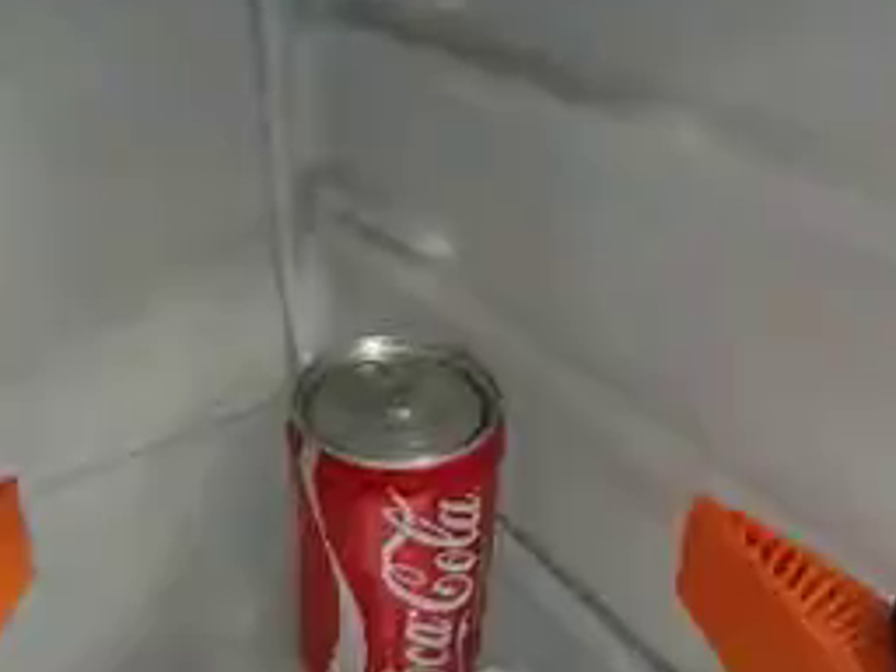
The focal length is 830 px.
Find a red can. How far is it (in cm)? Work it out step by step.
Position in the image: (397, 544)
Edge pixels: (295, 532), (491, 532)
Size in pixels = 491 - 295 = 196 px
True size ~ 5.1 cm
Distance = focal length * true size / size in pixels = 830 * 5.1 / 196 = 21.6 cm
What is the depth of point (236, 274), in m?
0.36
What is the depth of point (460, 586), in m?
0.22
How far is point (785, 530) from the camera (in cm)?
20.9
